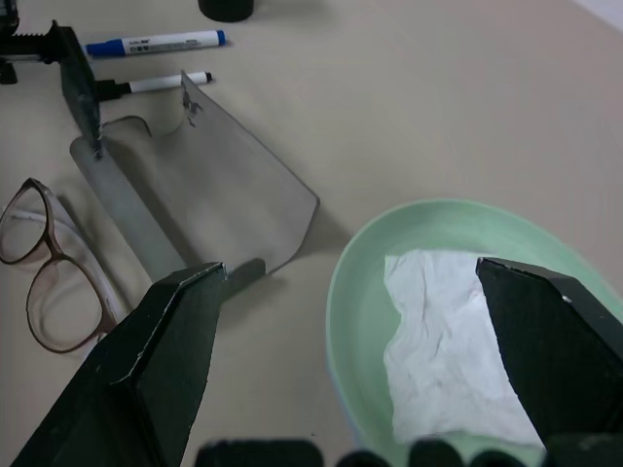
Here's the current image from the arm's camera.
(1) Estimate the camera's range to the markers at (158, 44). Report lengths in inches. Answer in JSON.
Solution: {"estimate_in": 14.4}
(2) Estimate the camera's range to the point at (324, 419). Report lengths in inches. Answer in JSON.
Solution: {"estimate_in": 8.0}
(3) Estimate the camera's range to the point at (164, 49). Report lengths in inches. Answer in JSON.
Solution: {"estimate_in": 14.5}
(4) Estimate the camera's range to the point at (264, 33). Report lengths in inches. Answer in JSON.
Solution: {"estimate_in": 16.2}
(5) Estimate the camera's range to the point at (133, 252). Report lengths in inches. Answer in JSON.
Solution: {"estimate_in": 9.6}
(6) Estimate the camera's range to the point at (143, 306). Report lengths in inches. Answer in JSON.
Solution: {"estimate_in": 2.8}
